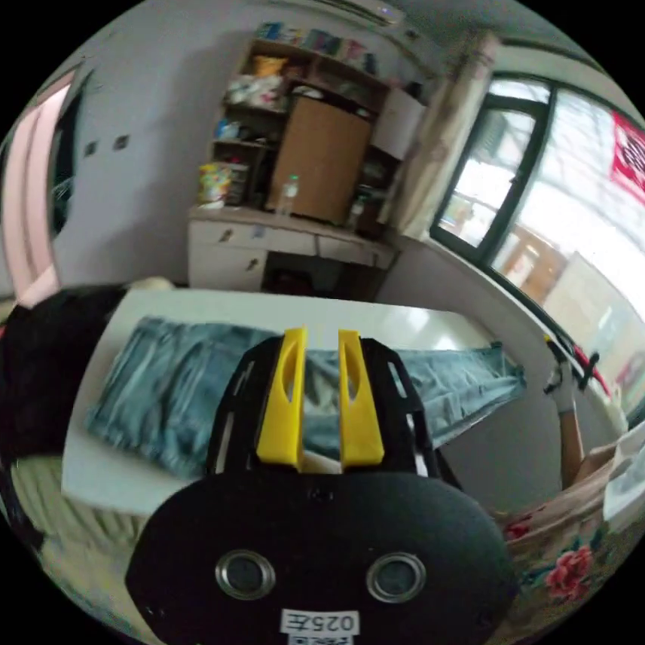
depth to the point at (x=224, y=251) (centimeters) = 100.6
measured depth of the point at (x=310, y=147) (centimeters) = 95.9
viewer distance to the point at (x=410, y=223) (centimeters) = 108.1
